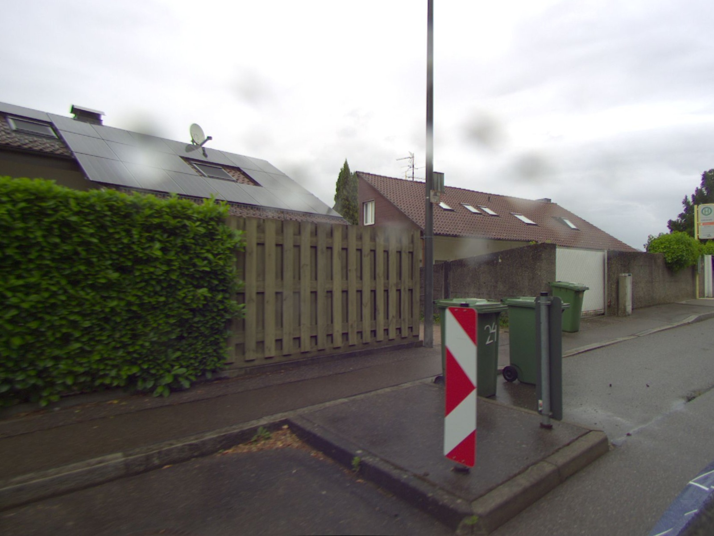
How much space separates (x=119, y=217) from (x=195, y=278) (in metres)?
0.97

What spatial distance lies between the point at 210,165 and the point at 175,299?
10.8 metres

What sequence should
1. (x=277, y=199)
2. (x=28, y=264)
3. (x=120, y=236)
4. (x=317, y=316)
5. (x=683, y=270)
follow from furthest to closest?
1. (x=683, y=270)
2. (x=277, y=199)
3. (x=317, y=316)
4. (x=120, y=236)
5. (x=28, y=264)

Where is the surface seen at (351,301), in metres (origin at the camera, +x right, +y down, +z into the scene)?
(-0.08, 0.47, 6.45)

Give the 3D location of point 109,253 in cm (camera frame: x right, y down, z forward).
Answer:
(-245, -13, 432)

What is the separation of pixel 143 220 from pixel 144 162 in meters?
8.74

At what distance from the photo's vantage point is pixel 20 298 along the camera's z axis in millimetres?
3781

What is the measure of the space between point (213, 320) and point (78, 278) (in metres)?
1.43

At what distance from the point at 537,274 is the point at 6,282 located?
9806 mm

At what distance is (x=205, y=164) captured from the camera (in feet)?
47.7

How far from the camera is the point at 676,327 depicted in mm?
10706

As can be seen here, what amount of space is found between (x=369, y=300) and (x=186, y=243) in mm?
2861

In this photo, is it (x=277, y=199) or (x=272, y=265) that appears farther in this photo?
(x=277, y=199)

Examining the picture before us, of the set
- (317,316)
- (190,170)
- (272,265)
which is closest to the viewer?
(272,265)

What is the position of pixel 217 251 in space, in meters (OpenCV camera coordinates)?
(-1.63, -0.19, 5.14)

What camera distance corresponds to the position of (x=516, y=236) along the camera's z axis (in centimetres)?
2335

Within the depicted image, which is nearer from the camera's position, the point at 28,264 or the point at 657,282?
the point at 28,264

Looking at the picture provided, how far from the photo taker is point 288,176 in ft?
55.6

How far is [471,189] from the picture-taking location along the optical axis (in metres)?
29.3

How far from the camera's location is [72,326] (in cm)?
405

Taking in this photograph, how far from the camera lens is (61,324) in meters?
3.98

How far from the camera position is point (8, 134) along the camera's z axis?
33.2ft
